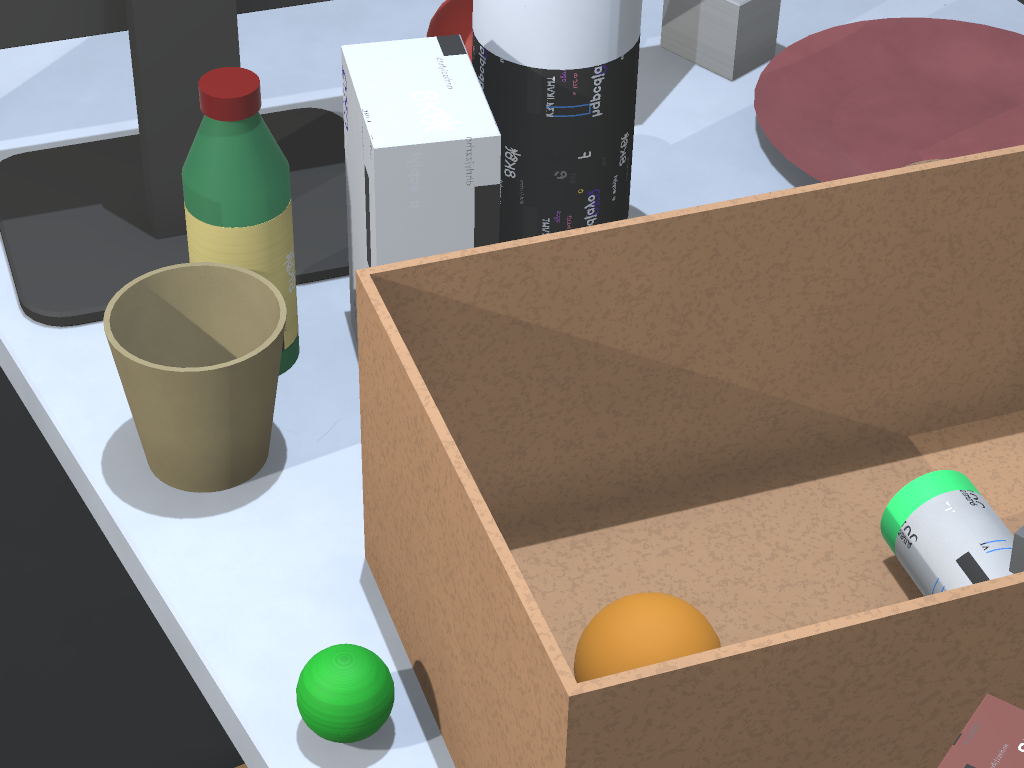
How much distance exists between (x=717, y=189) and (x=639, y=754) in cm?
57.9

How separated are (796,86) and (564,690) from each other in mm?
702

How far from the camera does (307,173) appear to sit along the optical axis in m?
1.25

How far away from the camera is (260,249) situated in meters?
1.06

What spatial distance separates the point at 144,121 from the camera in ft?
3.77

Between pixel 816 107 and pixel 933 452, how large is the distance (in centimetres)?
32.7

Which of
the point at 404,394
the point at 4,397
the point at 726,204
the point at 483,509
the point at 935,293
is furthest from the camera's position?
the point at 4,397

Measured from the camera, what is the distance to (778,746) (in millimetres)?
775

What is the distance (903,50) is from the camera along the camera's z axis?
4.524 feet

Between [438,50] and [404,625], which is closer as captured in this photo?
[404,625]

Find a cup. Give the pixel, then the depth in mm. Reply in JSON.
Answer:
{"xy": [200, 405], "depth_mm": 999}

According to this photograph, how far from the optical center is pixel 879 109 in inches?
52.52

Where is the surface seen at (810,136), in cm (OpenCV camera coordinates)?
(18.4, -15.2, 129.6)

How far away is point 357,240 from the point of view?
3.548ft

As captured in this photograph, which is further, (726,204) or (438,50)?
(438,50)

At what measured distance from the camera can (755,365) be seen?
1.02m

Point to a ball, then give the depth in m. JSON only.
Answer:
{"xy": [345, 693], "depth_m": 0.894}

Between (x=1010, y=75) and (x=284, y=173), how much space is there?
541 mm

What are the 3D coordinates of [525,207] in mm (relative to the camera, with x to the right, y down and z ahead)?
(7, -94, 1125)
